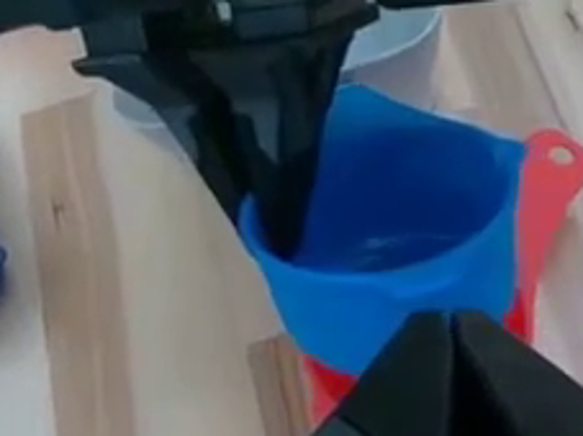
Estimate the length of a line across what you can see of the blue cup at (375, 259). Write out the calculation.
Actual size ≈ 8.1 cm
Opposite edges: (336, 370), (427, 114)
Apparent size = √((427 - 336)² + (370 - 114)²) = 272 px
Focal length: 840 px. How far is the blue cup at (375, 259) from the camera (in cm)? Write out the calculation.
Distance = focal length · actual size / apparent size = 840 · 8.1 / 272 = 25.0 cm
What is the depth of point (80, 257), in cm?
39.5
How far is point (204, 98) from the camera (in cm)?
24.2
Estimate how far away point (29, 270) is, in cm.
39.6
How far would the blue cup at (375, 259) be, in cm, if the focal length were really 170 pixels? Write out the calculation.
Distance = focal length · actual size / apparent size = 170 · 8.1 / 272 = 5.1 cm
